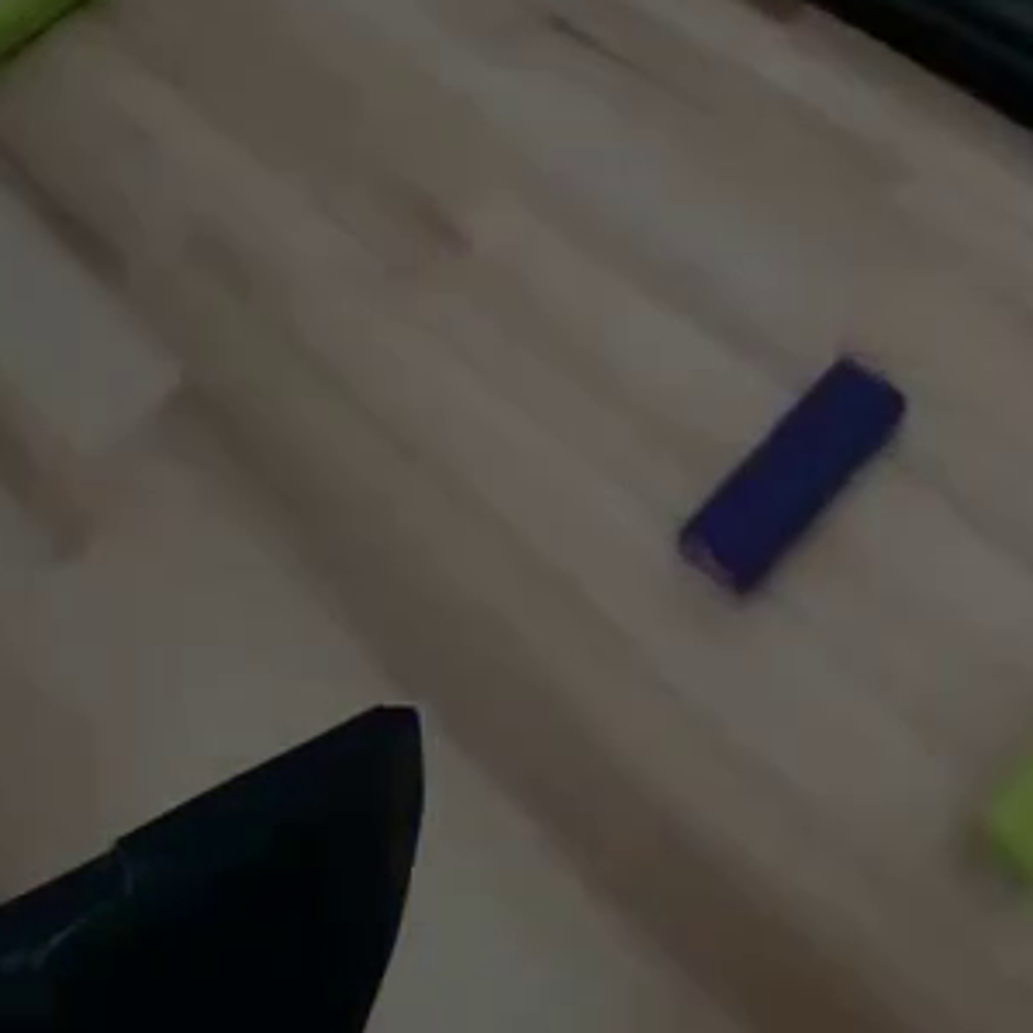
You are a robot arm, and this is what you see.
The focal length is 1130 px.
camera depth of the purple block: 0.314 metres
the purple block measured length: 0.079 metres
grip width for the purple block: 0.026 metres
